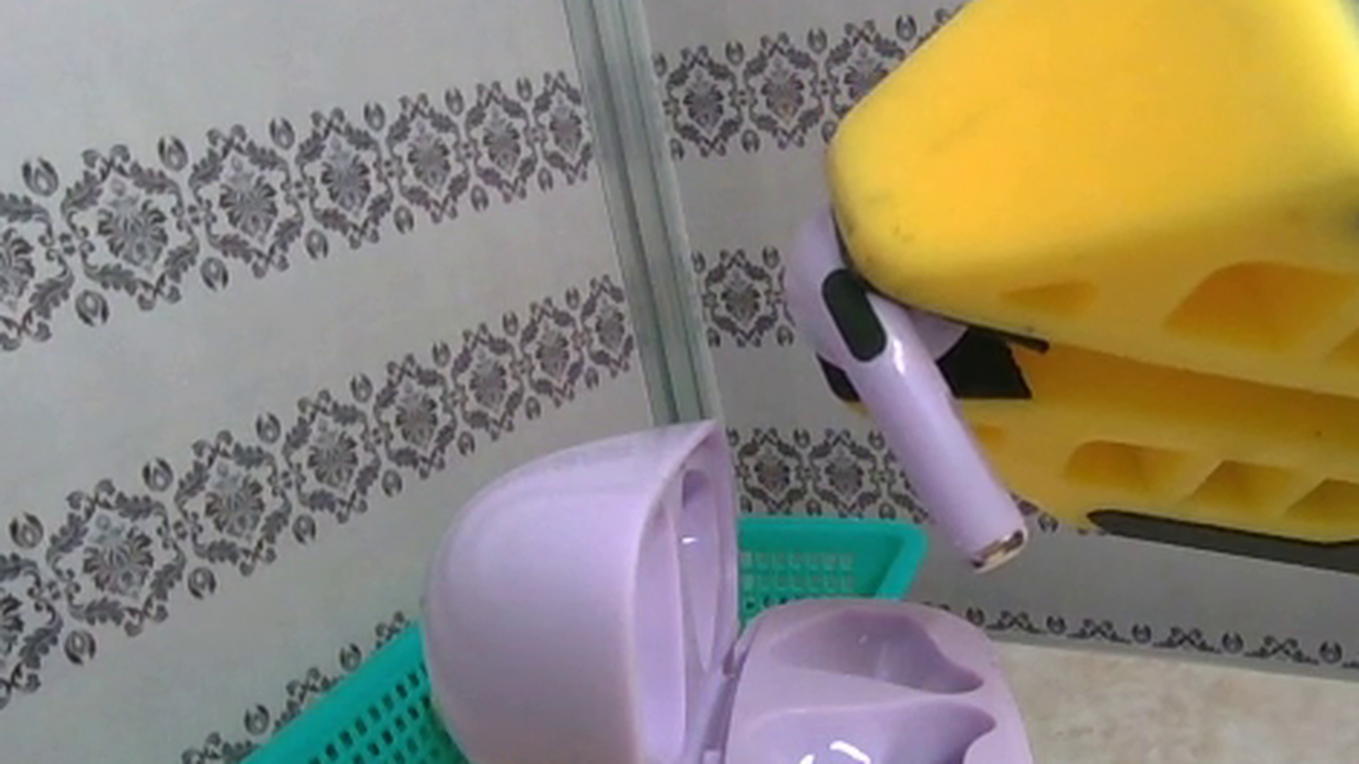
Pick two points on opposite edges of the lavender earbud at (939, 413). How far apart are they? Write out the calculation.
Actual size ~ 2.9 cm
Edges: (804, 223), (1026, 534)
Size in pixels = sqrt((1026 - 804)**2 + (534 - 223)**2) = 382 px
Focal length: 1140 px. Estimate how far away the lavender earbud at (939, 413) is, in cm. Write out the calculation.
Depth = focal length * actual size / size in pixels = 1140 * 2.9 / 382 = 8.7 cm
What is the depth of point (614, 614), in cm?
6.1
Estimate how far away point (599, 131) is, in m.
0.77
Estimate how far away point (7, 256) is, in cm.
45.9
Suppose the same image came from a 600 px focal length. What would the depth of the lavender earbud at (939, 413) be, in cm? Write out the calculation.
Depth = focal length * actual size / size in pixels = 600 * 2.9 / 382 = 4.6 cm
